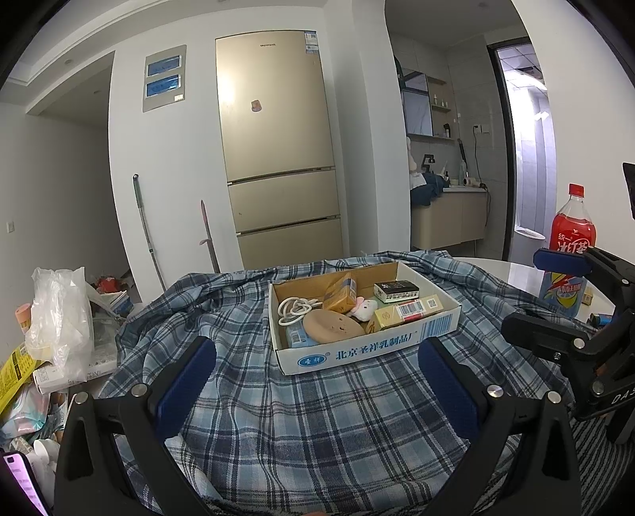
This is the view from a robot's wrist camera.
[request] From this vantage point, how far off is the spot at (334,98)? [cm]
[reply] About 144.5 cm.
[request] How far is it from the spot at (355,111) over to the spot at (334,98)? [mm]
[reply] About 341 mm.
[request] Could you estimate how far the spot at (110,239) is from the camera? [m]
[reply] About 2.391 m.
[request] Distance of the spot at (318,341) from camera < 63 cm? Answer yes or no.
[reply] Yes.
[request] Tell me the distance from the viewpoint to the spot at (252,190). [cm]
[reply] About 105.7 cm.
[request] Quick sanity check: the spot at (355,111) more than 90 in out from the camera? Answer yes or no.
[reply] No.
